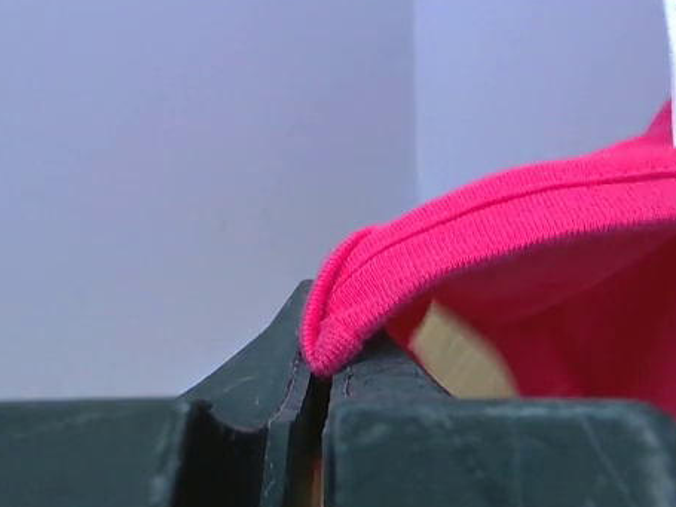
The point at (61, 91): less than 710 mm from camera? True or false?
True.
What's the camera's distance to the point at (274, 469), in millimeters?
About 53 mm.
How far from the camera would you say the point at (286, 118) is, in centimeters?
About 55.1 cm.
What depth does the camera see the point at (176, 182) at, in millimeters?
About 485 mm.
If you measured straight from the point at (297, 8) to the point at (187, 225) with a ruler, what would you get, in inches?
About 8.5 in.
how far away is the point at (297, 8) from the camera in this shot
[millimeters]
About 509 mm.
